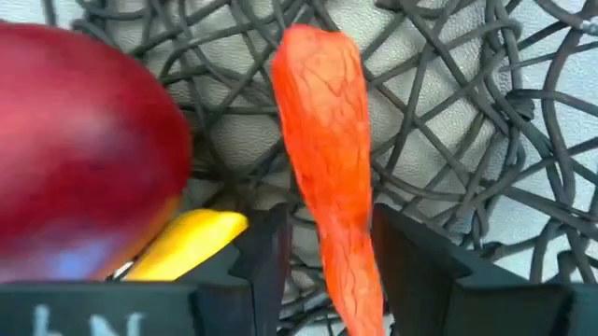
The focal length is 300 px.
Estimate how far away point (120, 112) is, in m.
0.081
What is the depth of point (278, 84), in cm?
9.8
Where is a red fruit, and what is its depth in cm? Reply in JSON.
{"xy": [84, 140], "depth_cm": 7.4}
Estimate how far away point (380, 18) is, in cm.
13.1
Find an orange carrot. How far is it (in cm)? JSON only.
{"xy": [326, 140], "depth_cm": 9.9}
